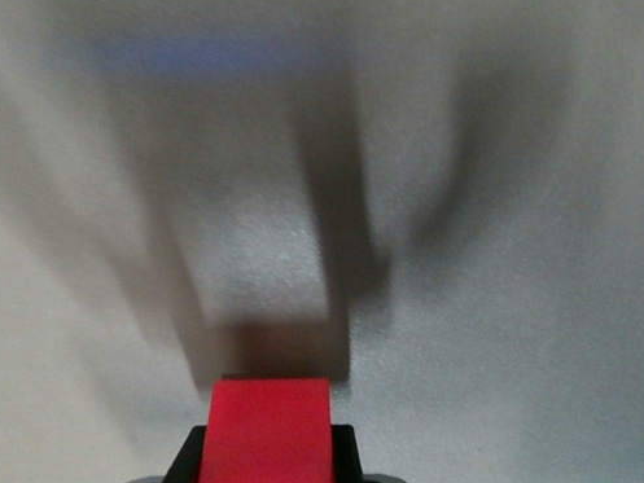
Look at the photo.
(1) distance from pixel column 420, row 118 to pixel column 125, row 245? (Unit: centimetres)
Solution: Best guess: 8.4 cm.
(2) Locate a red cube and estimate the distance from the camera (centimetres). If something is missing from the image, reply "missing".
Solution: column 270, row 453, 13.4 cm
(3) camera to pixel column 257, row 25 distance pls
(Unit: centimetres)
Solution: Estimated at 10.8 cm.
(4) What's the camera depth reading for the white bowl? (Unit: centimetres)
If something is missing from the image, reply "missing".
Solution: missing
